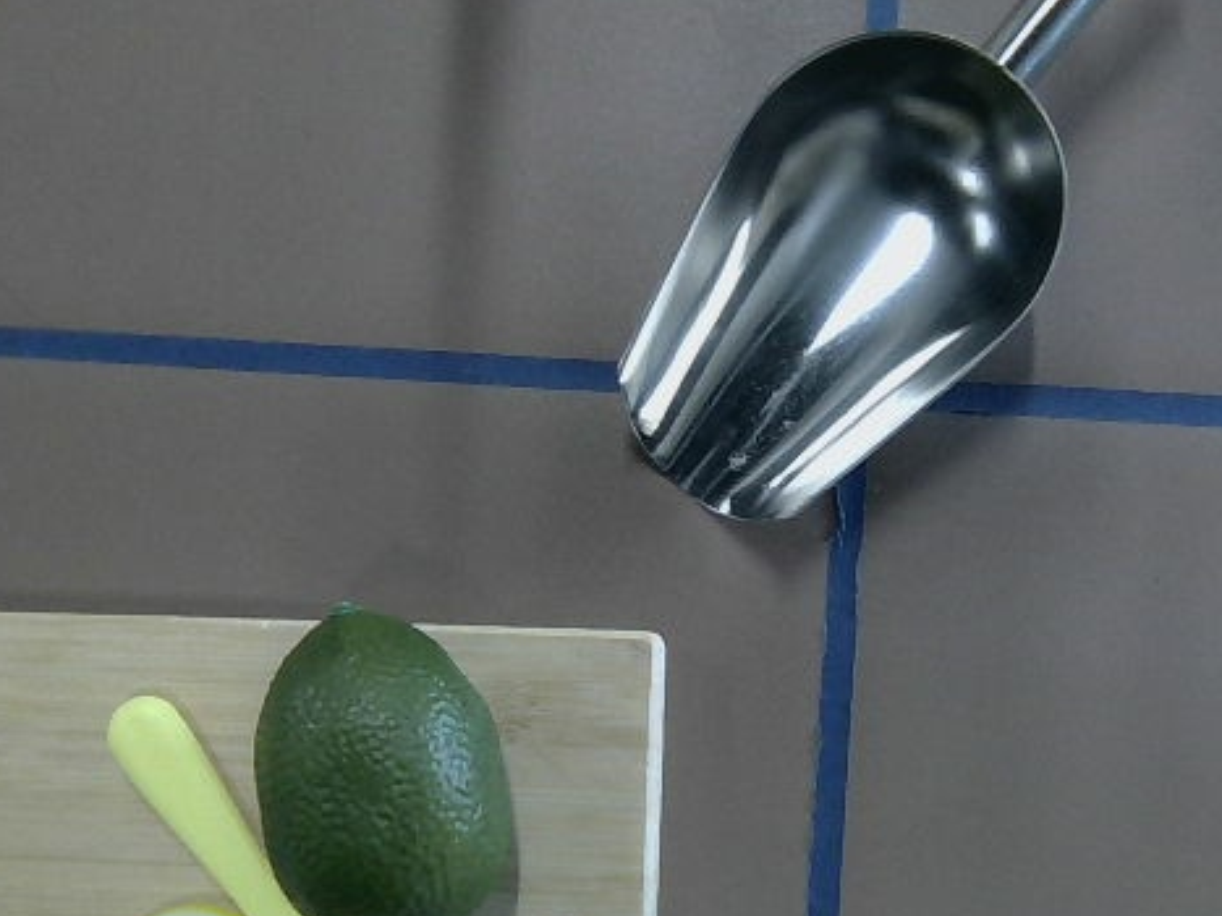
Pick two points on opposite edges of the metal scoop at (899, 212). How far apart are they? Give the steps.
Actual size ≈ 9.6 cm
Edges: (747, 127), (1037, 289)
Apparent size = √((1037 − 747)² + (289 − 127)²) = 332 px
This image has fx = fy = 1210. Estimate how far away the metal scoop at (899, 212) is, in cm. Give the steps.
Distance from the camera = focal length × actual size ÷ apparent size = 1210 × 9.6 ÷ 332 = 35.0 cm
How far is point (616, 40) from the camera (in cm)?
39.3
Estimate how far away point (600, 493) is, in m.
0.382
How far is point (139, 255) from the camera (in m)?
0.394
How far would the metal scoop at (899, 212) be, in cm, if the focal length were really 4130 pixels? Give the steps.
Distance from the camera = focal length × actual size ÷ apparent size = 4130 × 9.6 ÷ 332 = 119.4 cm
